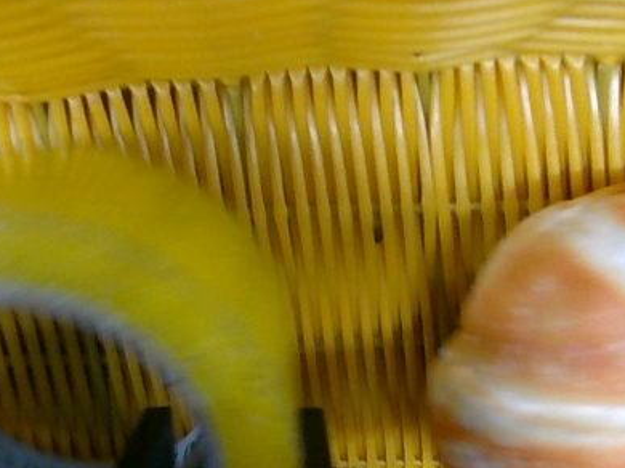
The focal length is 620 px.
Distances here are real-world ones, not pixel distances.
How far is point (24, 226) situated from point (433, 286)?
0.322ft

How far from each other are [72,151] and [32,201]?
1.43 inches

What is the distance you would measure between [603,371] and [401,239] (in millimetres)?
53

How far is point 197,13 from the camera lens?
0.341 ft

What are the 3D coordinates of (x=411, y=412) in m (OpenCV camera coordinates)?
(0.026, 0.049, 0.172)

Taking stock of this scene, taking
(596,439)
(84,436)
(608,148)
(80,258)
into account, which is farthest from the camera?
(84,436)

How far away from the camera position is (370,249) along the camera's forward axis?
15.3 centimetres

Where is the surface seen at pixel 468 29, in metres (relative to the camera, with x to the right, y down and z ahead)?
(0.030, -0.039, 0.120)

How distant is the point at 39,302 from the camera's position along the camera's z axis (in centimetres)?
10.7

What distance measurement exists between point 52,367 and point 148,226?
0.078 m

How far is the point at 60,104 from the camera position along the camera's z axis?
14.0 centimetres

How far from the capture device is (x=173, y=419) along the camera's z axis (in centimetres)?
16.0

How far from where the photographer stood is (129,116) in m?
0.141

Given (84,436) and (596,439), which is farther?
(84,436)

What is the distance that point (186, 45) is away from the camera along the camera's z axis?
0.384 feet

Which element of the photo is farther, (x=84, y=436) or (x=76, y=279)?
(x=84, y=436)

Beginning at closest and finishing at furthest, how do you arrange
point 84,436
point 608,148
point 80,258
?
point 80,258
point 608,148
point 84,436

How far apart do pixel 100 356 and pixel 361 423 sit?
0.073 m

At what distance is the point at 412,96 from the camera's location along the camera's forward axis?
14.2 cm

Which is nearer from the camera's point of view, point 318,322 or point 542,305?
point 542,305

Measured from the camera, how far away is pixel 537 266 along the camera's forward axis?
0.128 m

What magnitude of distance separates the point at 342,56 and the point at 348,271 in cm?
5.3

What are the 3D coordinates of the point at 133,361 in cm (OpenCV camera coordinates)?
(-4.8, 3.4, 16.5)
